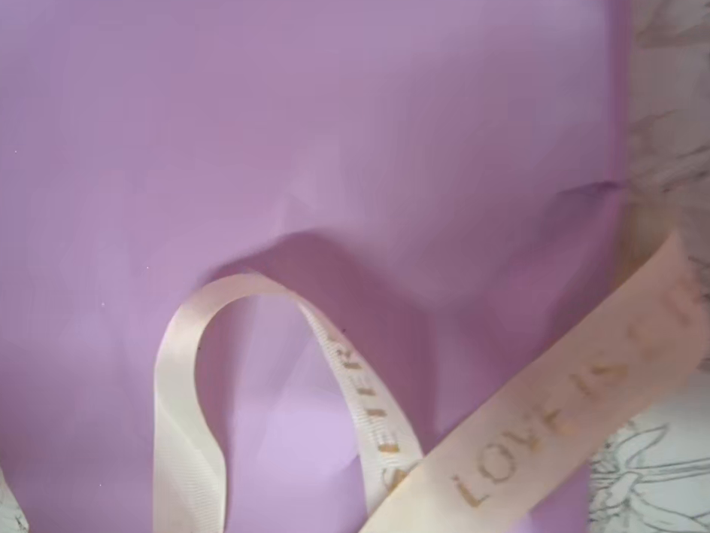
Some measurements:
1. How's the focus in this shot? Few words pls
Soft and slightly blurry
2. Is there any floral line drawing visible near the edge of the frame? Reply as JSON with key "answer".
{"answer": "yes"}
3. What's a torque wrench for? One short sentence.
It tightens a fastener to a set torque.
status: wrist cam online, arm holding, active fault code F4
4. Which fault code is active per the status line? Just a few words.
Fault code F4
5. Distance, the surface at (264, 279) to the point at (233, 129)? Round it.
About 0.04 metres.
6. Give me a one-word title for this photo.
Ribbon
